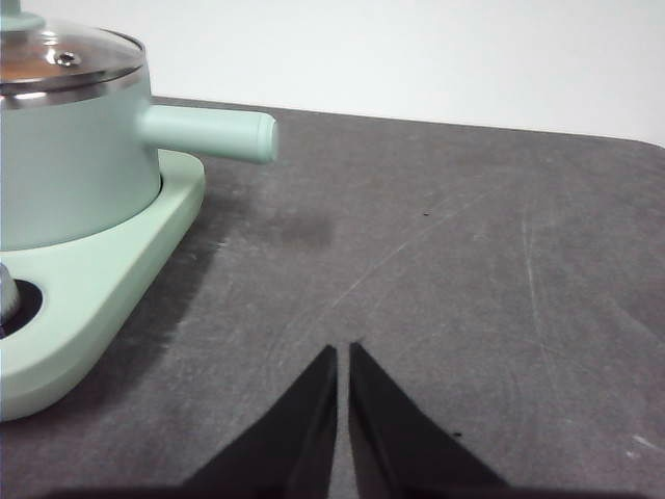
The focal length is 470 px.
Given the point at (558, 34) and the steamer at (73, 156), the farther one from the lens is the point at (558, 34).
Measured from the camera, the farther of the point at (539, 289) and the point at (27, 476) is the point at (539, 289).
Measured from the camera, the farther of the point at (40, 309) and the point at (458, 140) is the point at (458, 140).
The point at (266, 18) is at a depth of 66 cm.
From the point at (539, 289) to the point at (558, 34) it is 43 cm.
The camera is separated from the point at (88, 397) by 25 cm.
